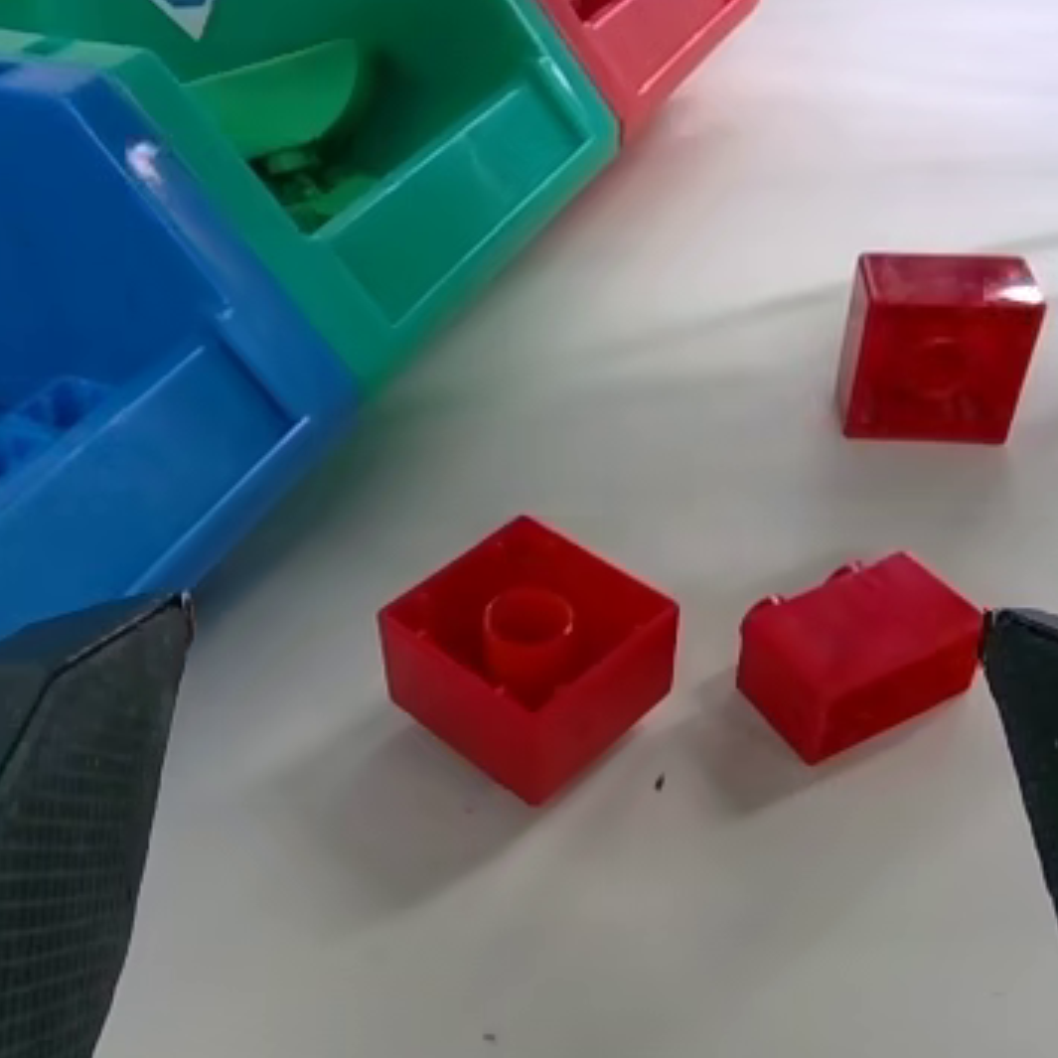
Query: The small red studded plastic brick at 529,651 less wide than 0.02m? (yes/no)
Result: No.
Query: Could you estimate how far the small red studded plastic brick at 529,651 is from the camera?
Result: 0.171m.
